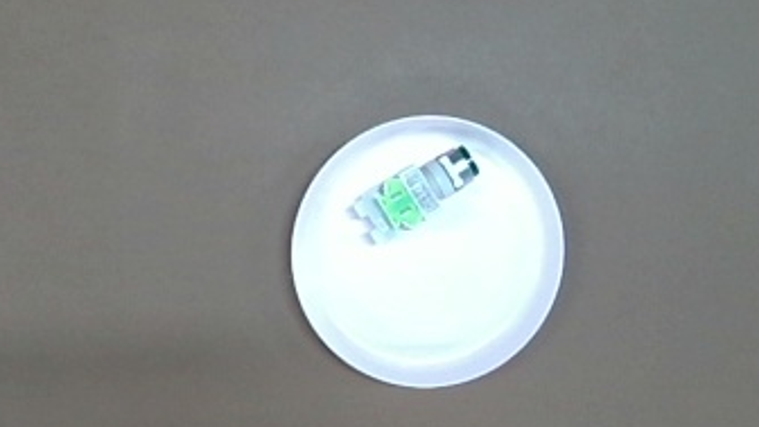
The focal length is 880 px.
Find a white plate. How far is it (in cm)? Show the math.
Location: (437, 306)
Opposite edges: (330, 349), (522, 157)
Size in the image = √((522 - 330)² + (349 - 157)²) = 272 px
Physical size ≈ 18.3 cm
Depth = focal length · physical size / size in the image = 880 · 18.3 / 272 = 59.2 cm
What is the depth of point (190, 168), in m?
0.60
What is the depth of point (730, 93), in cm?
58.9
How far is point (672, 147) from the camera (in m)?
0.59
